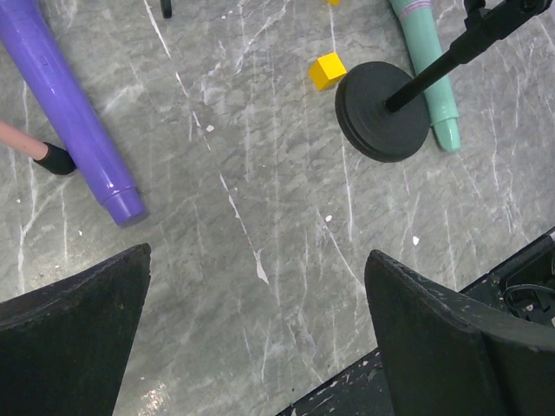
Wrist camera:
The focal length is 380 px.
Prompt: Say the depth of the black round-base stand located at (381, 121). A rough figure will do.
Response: about 397 mm

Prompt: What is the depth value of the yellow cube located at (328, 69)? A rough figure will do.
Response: about 376 mm

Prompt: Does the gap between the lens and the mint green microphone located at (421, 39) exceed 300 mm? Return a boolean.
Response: true

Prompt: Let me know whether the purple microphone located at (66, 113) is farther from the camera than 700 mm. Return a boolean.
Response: false

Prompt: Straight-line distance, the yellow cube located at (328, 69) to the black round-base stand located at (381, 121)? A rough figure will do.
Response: about 78 mm

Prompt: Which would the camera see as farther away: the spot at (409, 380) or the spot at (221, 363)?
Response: the spot at (221, 363)

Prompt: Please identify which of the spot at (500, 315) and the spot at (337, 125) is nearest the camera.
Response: the spot at (500, 315)

